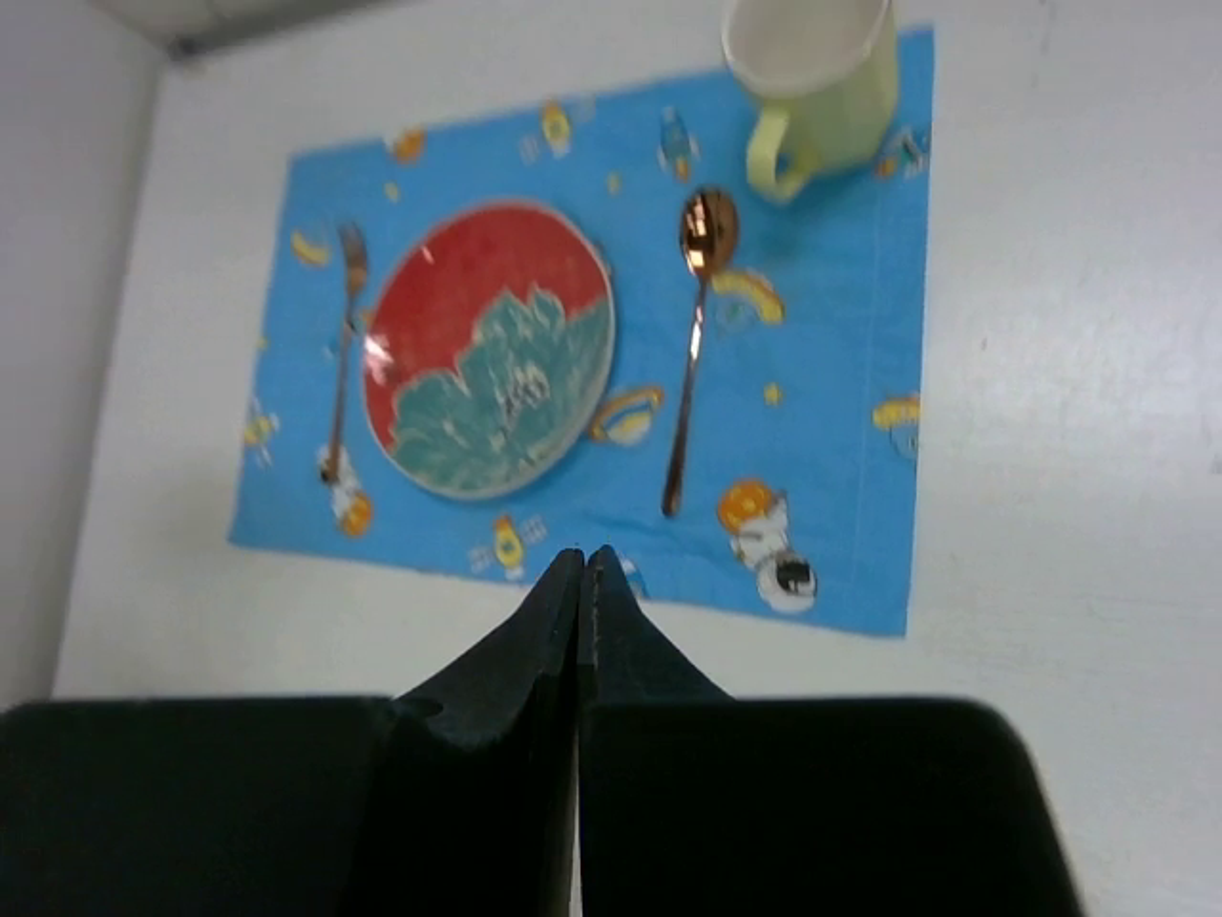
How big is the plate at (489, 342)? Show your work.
Real size ≈ 21.5 cm
Edge pixels: (421, 486), (558, 212)
Apparent size = √((558 - 421)² + (486 - 212)²) = 306 px
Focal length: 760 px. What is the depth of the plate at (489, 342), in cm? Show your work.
Depth = focal length × real size / apparent size = 760 × 21.5 / 306 = 53.4 cm
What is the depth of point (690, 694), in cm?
8.0
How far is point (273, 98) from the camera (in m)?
0.717
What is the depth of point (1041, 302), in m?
0.405
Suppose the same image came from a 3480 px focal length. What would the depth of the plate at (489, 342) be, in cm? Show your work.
Depth = focal length × real size / apparent size = 3480 × 21.5 / 306 = 244.5 cm
